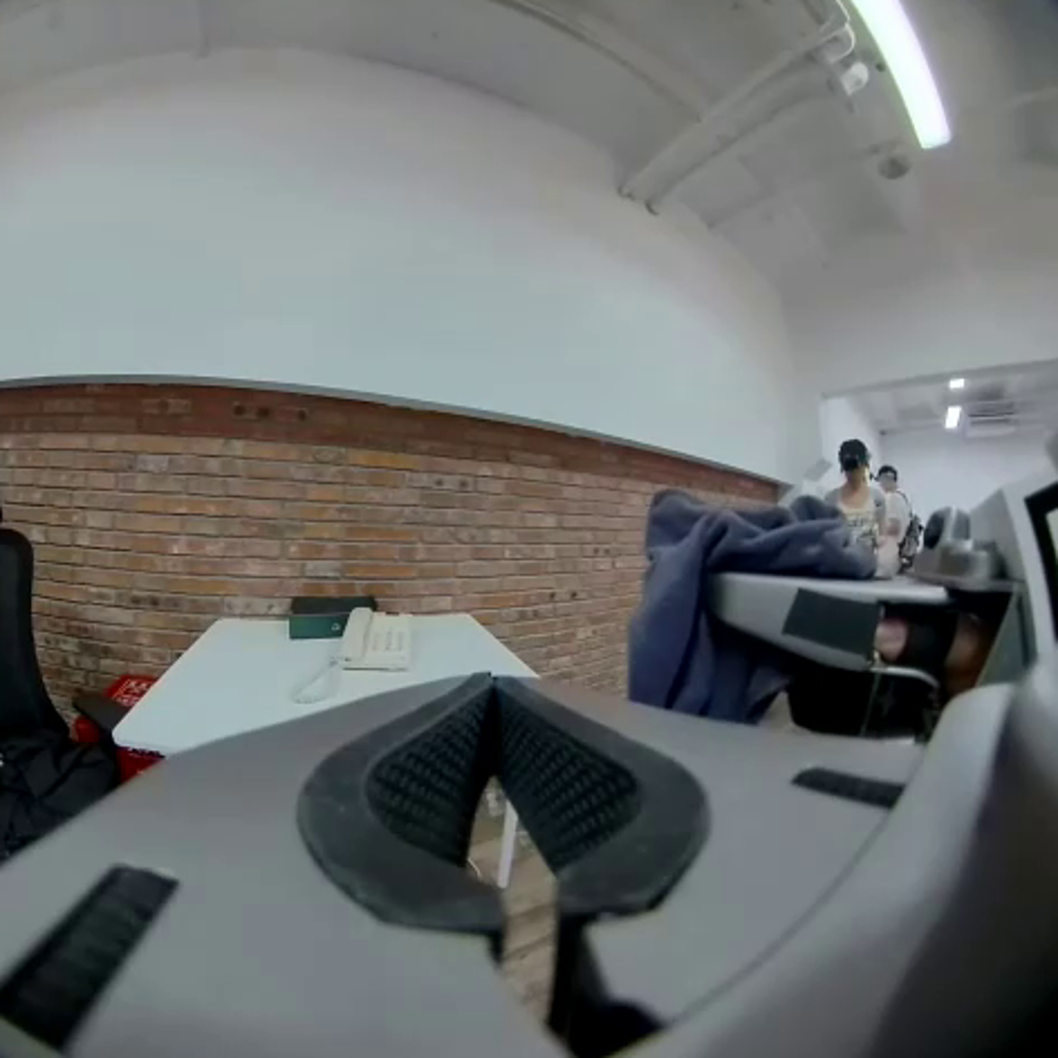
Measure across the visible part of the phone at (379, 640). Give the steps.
Physical size ≈ 16.3 cm
Opposite edges: (341, 636), (411, 644)
Size in pixels = √((411 − 341)² + (644 − 636)²) = 70 px
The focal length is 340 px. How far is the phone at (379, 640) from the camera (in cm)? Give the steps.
Depth = focal length × physical size ÷ size in pixels = 340 × 16.3 ÷ 70 = 79.2 cm
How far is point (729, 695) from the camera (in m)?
0.124
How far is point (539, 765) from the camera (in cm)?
8.0
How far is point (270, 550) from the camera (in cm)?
90.6
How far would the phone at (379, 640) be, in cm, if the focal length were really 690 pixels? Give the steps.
Depth = focal length × physical size ÷ size in pixels = 690 × 16.3 ÷ 70 = 160.7 cm
